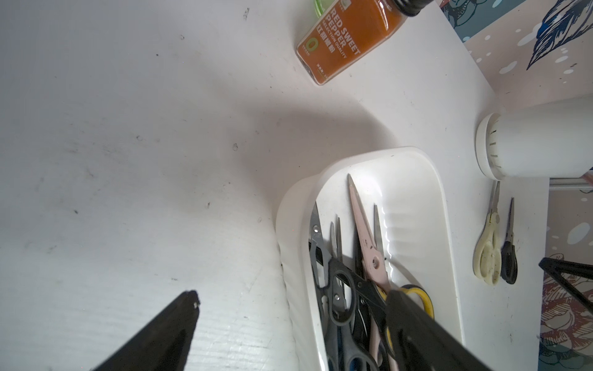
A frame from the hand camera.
Q1. How much distance separates the camera from the spot at <428, 353>?
[1] 34 mm
[2] 97 mm
[3] 68 mm
[4] 48 mm
A1. [3]

Q2. Find the real distance, not the image one, between the spot at <428, 353> and the spot at <438, 196>.
[1] 111 mm
[2] 163 mm
A2. [2]

Q3. I'd like to know which is nearer the camera: the spot at <438, 196> or the spot at <466, 163>.
[1] the spot at <466, 163>
[2] the spot at <438, 196>
A3. [2]

Q4. From the camera, how far is the spot at <71, 68>?
[1] 247 mm
[2] 489 mm
[3] 125 mm
[4] 63 mm
A4. [3]

